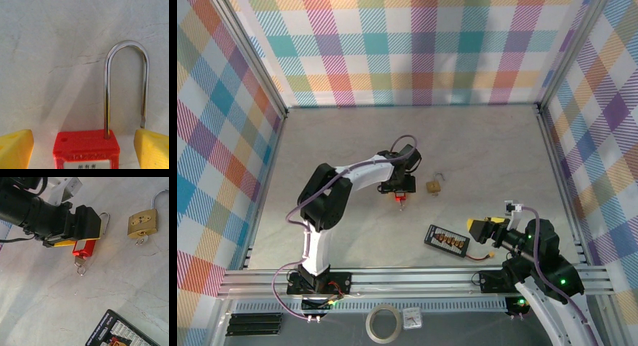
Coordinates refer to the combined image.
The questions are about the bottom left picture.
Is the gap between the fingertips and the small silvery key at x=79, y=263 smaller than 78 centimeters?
Yes.
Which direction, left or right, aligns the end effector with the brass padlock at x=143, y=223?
Right.
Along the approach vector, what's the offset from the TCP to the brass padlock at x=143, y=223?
25.3 centimeters.
